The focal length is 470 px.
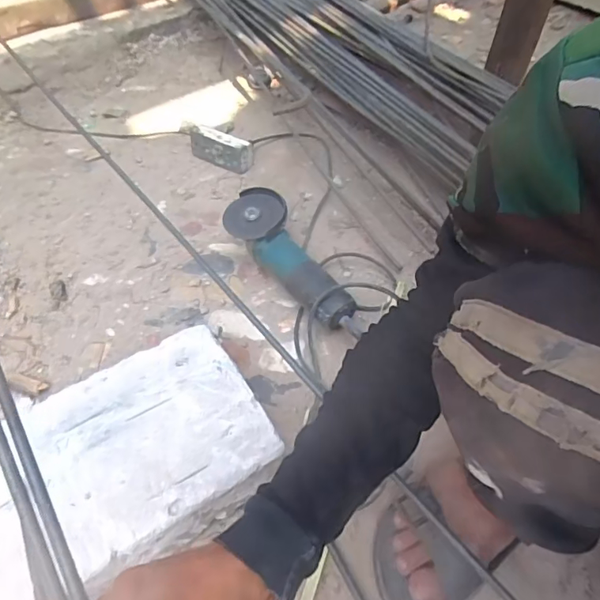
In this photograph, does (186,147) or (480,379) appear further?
(186,147)

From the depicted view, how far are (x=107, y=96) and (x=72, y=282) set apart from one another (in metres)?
0.61

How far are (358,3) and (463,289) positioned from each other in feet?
3.46

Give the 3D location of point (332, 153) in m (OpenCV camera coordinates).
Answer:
(0.067, -0.307, 0.966)

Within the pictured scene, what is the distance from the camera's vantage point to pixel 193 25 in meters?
1.32

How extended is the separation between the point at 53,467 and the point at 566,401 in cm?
49.3

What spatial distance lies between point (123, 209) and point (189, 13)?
0.80 metres

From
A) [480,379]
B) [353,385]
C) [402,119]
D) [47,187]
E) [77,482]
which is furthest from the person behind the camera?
[47,187]

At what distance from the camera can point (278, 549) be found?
0.31 metres

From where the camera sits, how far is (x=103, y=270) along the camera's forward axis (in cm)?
80.2

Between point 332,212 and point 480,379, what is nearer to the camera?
point 480,379

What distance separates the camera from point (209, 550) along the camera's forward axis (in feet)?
1.00

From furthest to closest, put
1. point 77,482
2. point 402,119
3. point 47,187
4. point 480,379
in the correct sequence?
point 47,187, point 402,119, point 77,482, point 480,379

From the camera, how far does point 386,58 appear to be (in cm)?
94.6

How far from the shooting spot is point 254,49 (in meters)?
1.05

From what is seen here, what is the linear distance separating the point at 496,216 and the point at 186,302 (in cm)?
57.8

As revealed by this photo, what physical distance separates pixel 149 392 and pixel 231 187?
1.632ft

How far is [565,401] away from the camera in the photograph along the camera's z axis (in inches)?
7.70

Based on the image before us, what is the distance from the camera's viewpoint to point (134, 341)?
716mm

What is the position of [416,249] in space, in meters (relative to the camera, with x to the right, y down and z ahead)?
(0.200, -0.089, 0.811)

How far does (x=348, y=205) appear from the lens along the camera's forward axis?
0.87 metres

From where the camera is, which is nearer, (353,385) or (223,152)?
(353,385)

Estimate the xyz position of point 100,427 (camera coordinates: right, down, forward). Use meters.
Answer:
(-0.218, 0.138, 0.527)
